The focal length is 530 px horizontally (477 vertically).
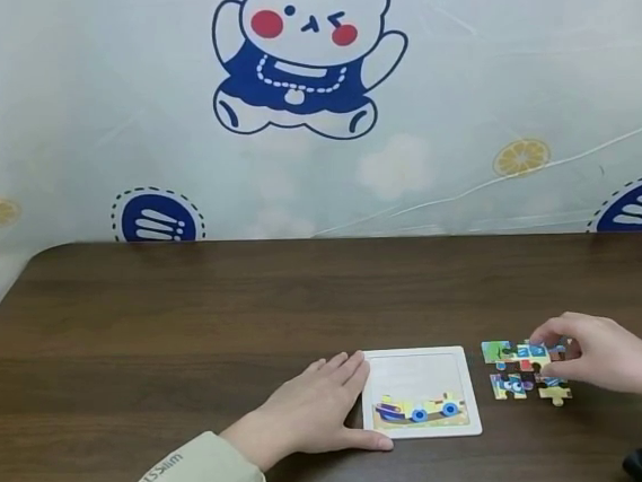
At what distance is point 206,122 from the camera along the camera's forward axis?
607 mm

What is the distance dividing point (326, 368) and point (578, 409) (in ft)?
0.822

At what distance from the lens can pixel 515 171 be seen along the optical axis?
24.49 inches

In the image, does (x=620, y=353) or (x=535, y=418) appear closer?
(x=620, y=353)

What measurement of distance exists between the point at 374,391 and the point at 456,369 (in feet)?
0.292

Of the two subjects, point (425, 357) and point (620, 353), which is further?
point (425, 357)

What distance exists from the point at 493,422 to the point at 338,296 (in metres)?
0.241

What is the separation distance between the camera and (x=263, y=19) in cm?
51.3

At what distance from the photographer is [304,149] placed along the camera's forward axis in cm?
62.2

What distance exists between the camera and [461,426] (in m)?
0.473

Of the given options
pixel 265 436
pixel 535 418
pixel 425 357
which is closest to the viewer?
pixel 265 436

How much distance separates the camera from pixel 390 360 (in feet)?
1.771

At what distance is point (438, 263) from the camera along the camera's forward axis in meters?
0.686

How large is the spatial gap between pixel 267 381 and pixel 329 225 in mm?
268

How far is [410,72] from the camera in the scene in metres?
0.549

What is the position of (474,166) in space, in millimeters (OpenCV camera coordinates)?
(184, -98, 627)

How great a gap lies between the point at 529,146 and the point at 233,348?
0.415 m

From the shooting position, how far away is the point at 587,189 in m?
0.640

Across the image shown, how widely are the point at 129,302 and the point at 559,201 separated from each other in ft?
1.812

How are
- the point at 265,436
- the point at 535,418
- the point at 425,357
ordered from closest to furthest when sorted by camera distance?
the point at 265,436
the point at 535,418
the point at 425,357

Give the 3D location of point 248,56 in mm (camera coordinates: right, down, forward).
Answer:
(-69, -199, 542)

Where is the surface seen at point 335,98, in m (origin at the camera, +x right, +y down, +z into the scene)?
(0.017, -0.166, 0.574)
